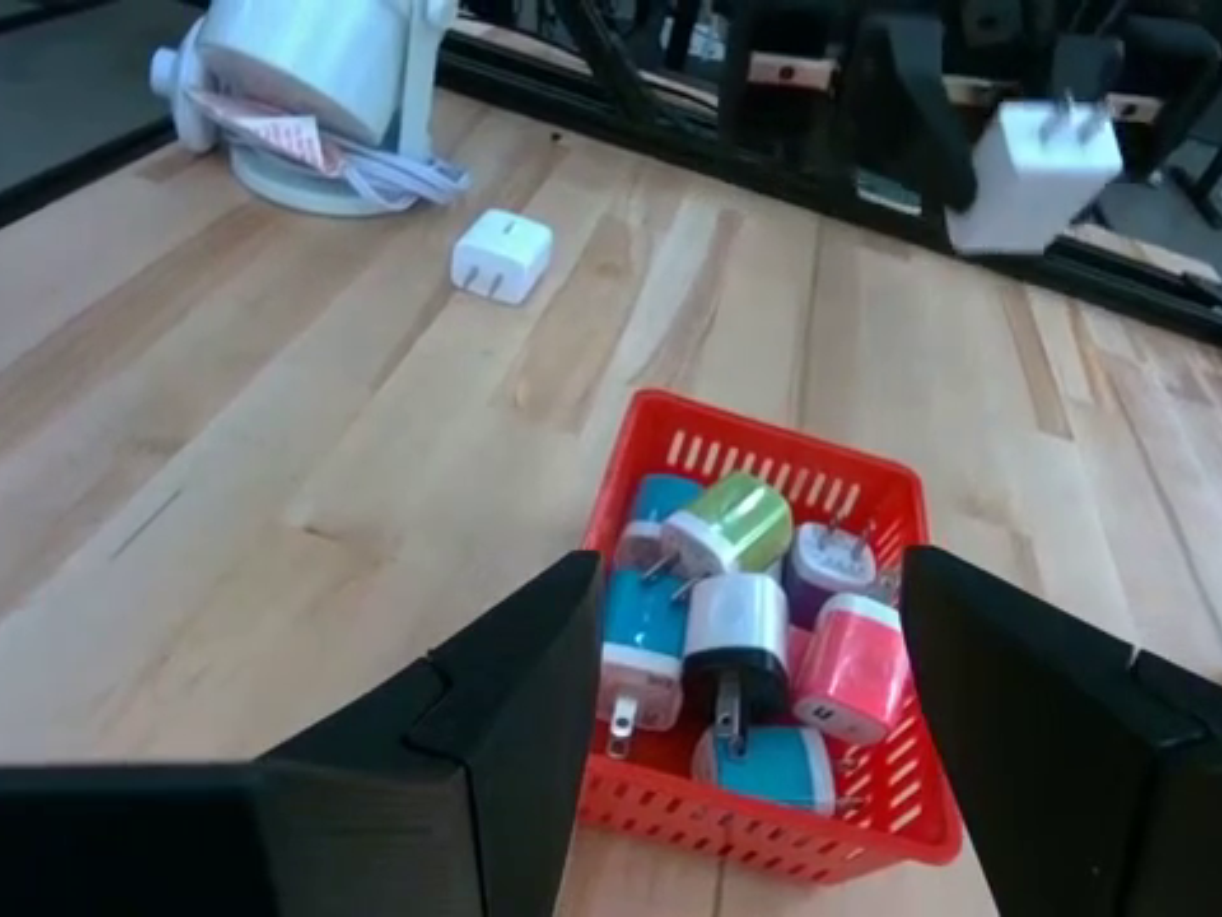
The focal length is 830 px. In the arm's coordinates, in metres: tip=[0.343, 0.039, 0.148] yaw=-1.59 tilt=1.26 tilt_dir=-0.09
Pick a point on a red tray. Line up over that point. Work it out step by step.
Red tray: pixel (767, 849)
Spot straight below the gripper: below the picture
Offset right in the picture ≈ 0.040 m
Offset up in the picture ≈ 0.035 m
Picture right, in the arm's axes = (cos(yaw), sin(yaw)) = (cos(-1.59), sin(-1.59)) = (-0.019, -1.000)
Picture up, in the arm's axes = (-sin(yaw), cos(yaw)) = (1.000, -0.019)
Move = offset right · picture right + offset up · picture up = 0.040 · (-0.019, -1.000) + 0.035 · (1.000, -0.019) = (0.034, -0.041) m
Target = tip + move = (0.343, 0.039) + (0.034, -0.041) = (0.377, -0.002) m
Distance to move = √(0.034² + (-0.041)²) = 0.053 m
Lined up to begin with (within 0.02 m)? 0.053 ≥ 0.02, so no
